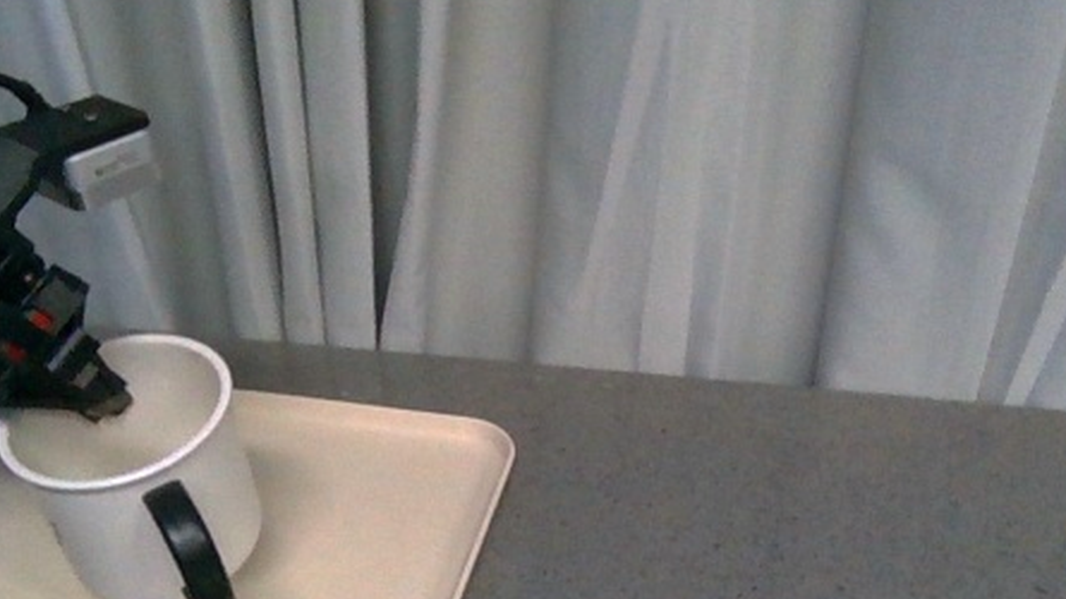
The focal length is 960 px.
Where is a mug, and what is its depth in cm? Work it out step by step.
Pixel: (149, 499)
Edges: (64, 545), (234, 433)
Span in pixels = sqrt((234 - 64)^2 + (545 - 433)^2) = 204 px
Actual span ≈ 8.8 cm
Depth = focal length * actual span / span in pixels = 960 * 8.8 / 204 = 41.4 cm
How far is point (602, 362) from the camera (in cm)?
64.8
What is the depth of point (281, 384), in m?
0.652
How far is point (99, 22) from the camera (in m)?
0.599
